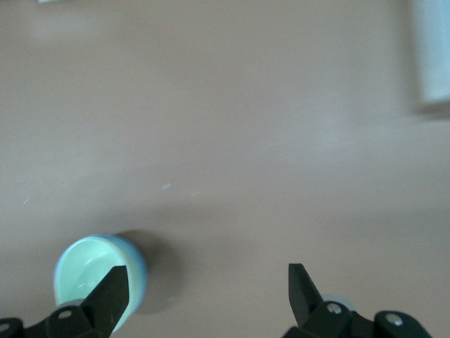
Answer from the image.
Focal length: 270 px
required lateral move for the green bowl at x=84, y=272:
left
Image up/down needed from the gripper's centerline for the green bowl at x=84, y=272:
down
